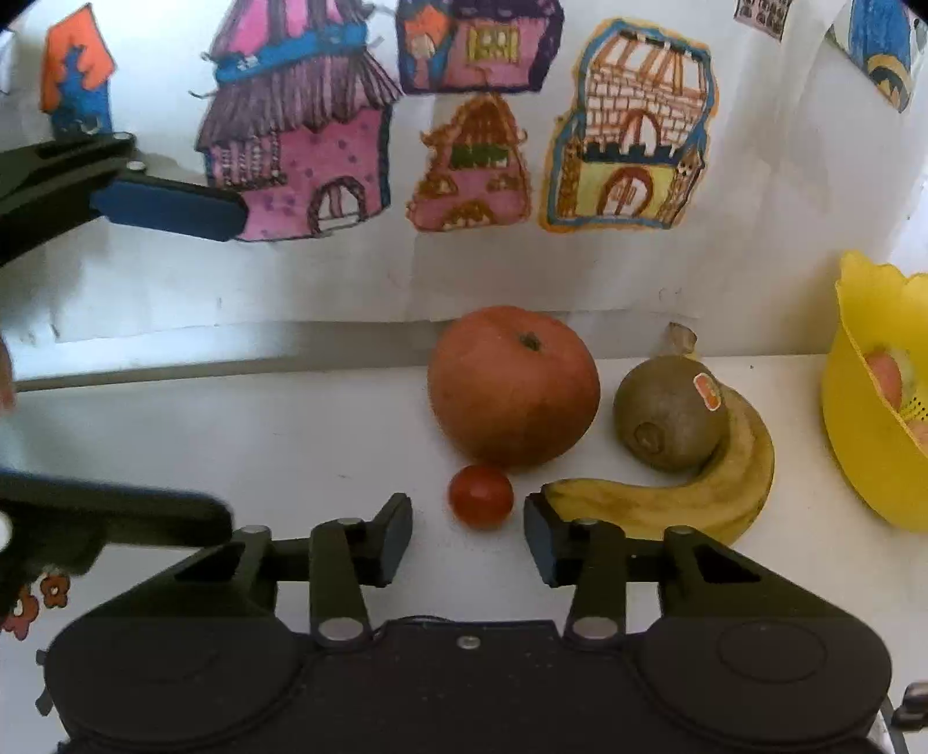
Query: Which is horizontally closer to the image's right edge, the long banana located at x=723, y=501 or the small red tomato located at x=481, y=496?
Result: The long banana.
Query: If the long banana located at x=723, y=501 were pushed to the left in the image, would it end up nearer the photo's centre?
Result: Yes.
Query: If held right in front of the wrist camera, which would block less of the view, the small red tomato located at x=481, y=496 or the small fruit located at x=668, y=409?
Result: The small red tomato.
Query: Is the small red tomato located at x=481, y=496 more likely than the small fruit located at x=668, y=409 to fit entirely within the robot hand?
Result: Yes.
